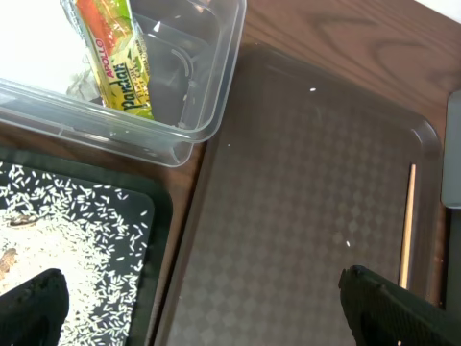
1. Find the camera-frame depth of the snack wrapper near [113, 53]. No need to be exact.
27 cm
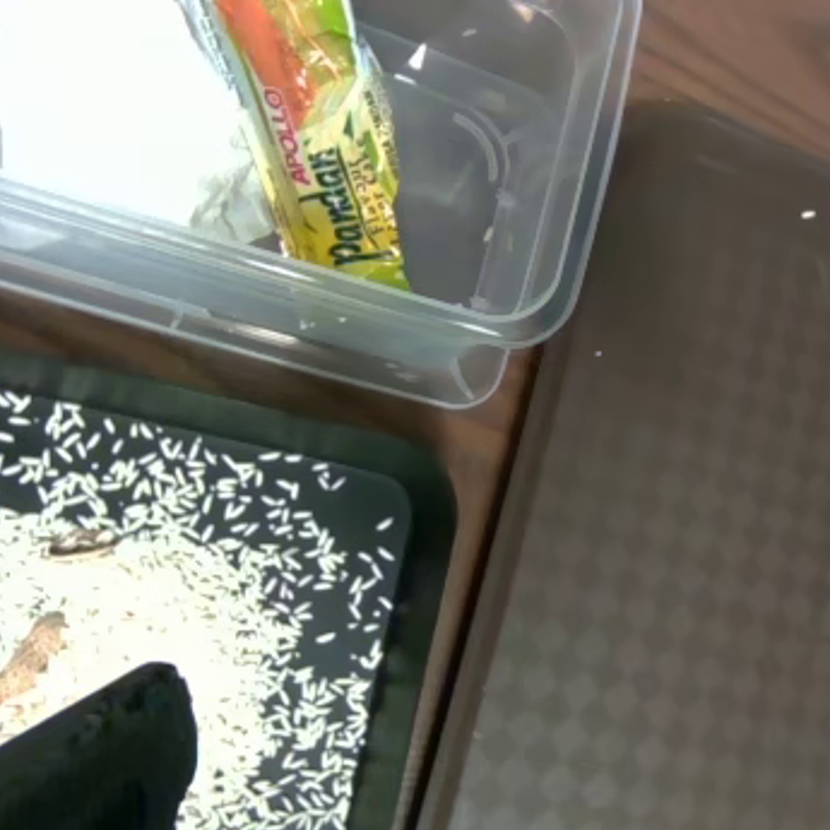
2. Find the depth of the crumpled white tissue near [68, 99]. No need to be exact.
27 cm
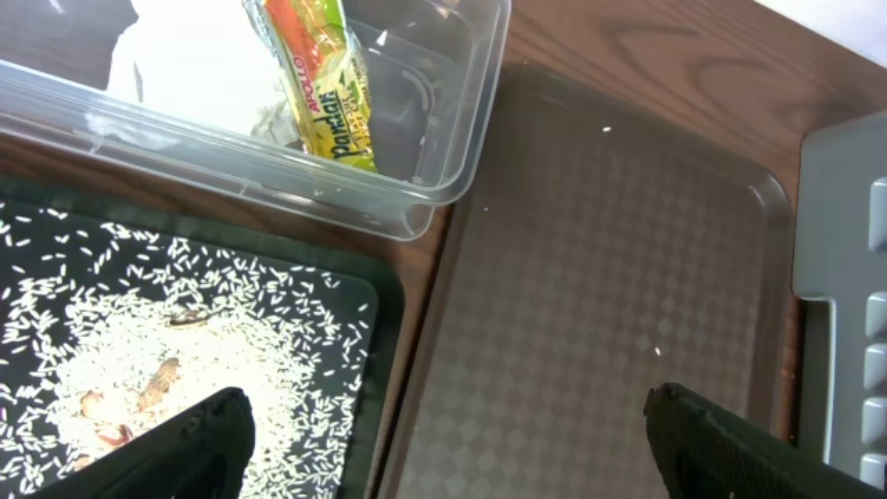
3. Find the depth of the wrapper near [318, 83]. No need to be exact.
27 cm
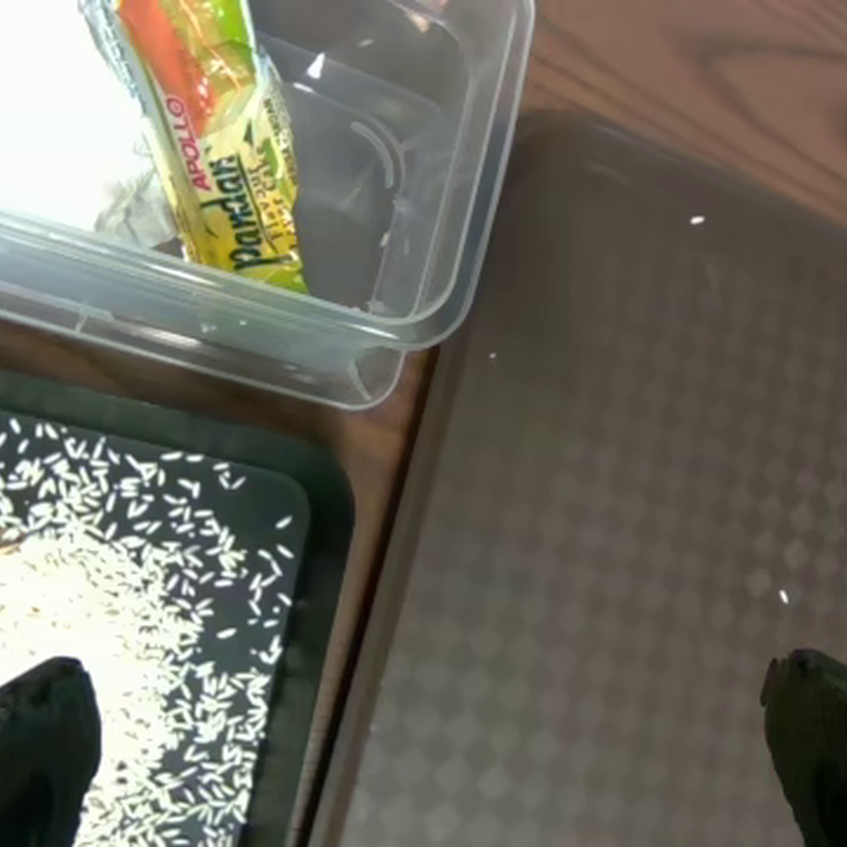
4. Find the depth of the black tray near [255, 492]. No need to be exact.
29 cm
